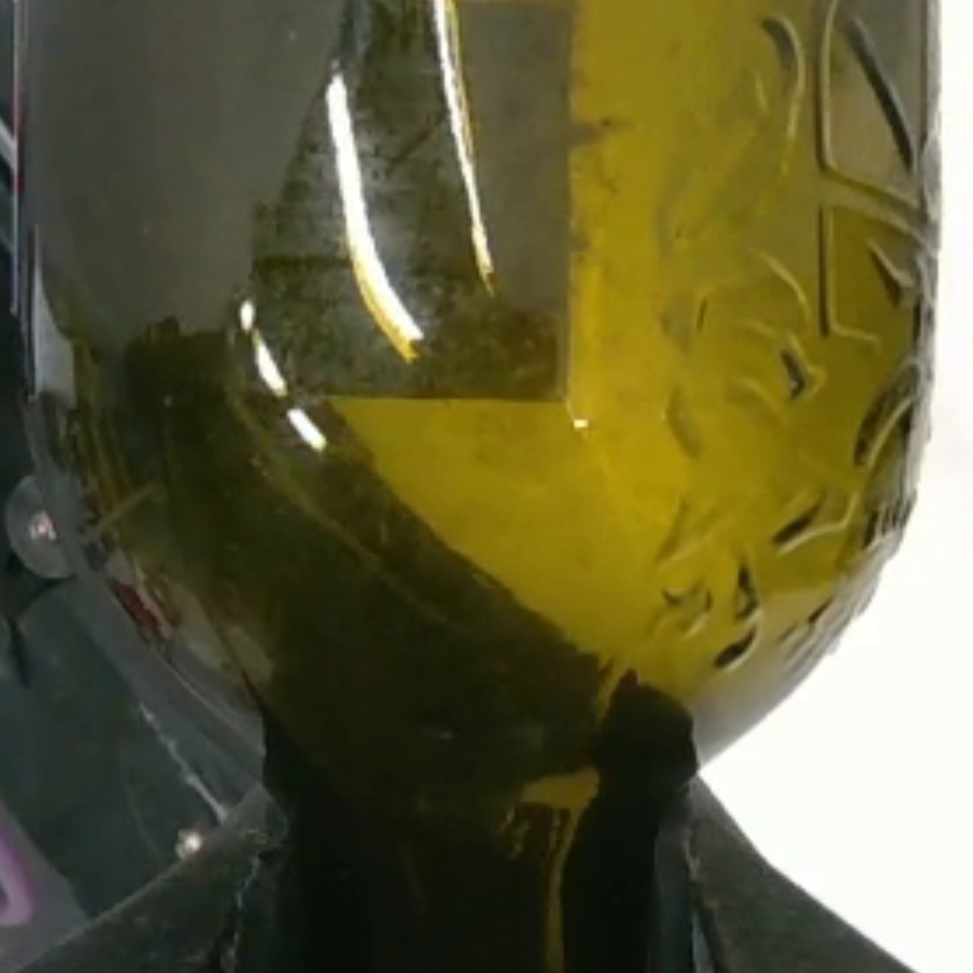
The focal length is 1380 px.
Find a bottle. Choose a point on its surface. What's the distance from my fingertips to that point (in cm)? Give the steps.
Where the fingertips would meet: at (495, 777), depth ~ 14.9 cm
Bottle: at (484, 96), depth ~ 9.0 cm
Ahead = object depth - fingertip depth = 9.0 - 14.9 = -5.9 cm
Right of the fingertips ~ 0.2 cm
Down from the fingertips ~ -5.3 cm
Total distance = sqrt(ahead**2 + right**2 + down**2) = sqrt((-5.9)**2 + 0.2**2 + (-5.3)**2) = 7.9 cm
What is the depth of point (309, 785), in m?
0.11
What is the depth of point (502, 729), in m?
0.10
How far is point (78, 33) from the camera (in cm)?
9.9
